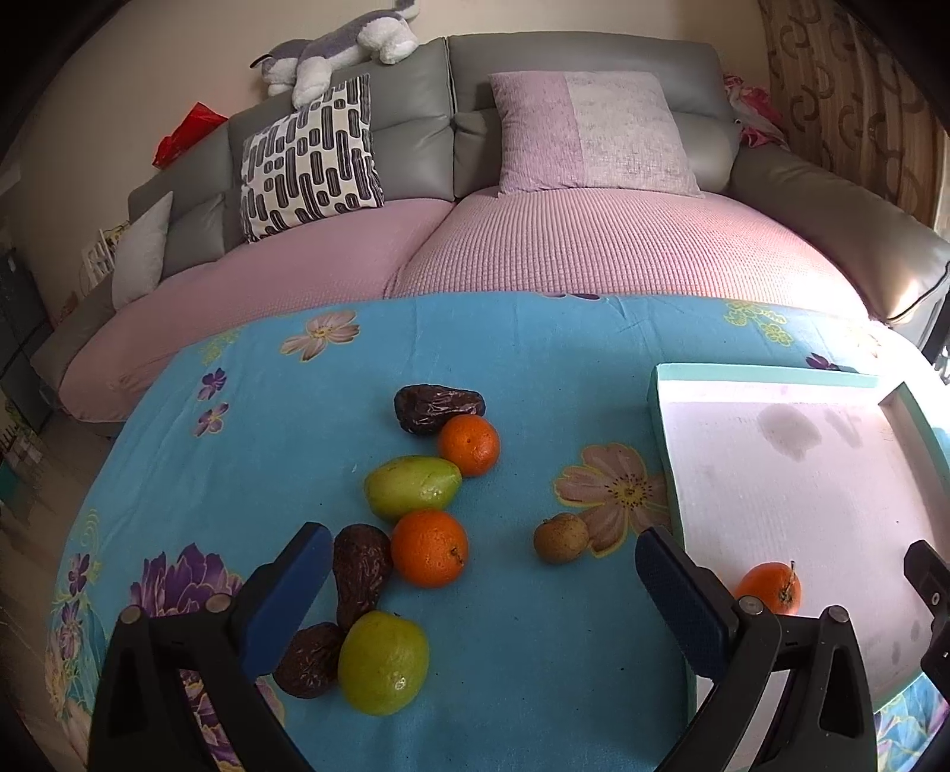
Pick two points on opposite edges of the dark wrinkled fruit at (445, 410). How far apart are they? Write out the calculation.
Physical size ≈ 5.6 cm
Edge pixels: (395, 410), (484, 410)
Apparent size = 484 − 395 = 89 px
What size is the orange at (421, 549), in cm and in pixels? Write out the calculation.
Physical size ≈ 3.7 cm
Edge pixels: (390, 549), (468, 549)
Apparent size = 468 − 390 = 78 px
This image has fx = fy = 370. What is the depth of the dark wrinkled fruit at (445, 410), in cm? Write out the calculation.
Distance from the camera = focal length × physical size ÷ apparent size = 370 × 5.6 ÷ 89 = 23.3 cm
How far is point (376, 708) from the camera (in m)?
0.113
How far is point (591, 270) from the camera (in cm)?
37.7
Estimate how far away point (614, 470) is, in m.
0.204
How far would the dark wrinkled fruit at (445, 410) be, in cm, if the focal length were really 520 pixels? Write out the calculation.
Distance from the camera = focal length × physical size ÷ apparent size = 520 × 5.6 ÷ 89 = 32.7 cm
